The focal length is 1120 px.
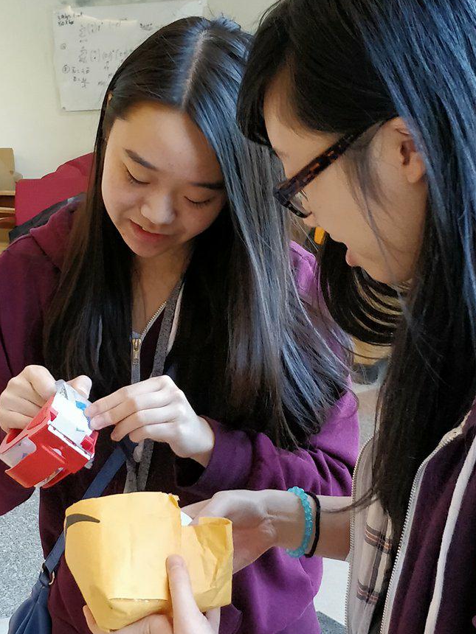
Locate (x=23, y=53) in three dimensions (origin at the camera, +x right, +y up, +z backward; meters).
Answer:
(-1.59, 1.95, -8.38)

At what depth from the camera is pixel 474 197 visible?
0.77 metres

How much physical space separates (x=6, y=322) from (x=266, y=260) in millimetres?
340

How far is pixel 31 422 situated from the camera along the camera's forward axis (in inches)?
45.8

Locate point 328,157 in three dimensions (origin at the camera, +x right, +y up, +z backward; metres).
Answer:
(0.07, 0.12, -0.83)

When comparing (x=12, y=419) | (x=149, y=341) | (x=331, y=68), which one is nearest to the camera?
(x=331, y=68)

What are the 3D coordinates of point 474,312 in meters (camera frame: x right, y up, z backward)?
(0.16, 0.00, -0.78)

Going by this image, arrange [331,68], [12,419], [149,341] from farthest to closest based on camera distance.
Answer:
[149,341] → [12,419] → [331,68]

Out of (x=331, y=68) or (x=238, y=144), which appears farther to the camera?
(x=238, y=144)

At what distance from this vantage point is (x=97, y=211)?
1379 mm

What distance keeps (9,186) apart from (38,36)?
1.18 meters

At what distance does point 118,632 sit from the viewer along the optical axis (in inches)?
37.6

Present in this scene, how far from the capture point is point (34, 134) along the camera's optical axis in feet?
28.0

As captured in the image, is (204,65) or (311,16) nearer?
(311,16)

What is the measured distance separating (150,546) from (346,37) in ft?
1.51

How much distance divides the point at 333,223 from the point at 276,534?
0.41 meters

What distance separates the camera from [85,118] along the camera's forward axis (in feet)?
28.1

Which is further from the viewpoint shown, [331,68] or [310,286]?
[310,286]

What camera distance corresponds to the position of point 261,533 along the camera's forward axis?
115 cm

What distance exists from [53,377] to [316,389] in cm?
34

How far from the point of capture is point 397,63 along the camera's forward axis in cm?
77

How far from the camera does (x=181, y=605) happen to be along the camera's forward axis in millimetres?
919

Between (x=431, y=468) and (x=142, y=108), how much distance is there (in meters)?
0.61
